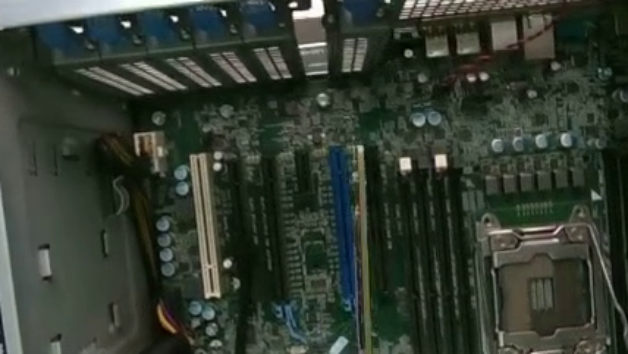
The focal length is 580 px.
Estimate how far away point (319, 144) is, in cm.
35.2
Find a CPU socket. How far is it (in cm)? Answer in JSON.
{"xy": [542, 294], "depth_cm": 35.1}
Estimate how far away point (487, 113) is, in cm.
35.0
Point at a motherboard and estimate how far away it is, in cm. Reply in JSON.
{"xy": [417, 216], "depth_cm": 35.1}
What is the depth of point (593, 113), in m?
0.348
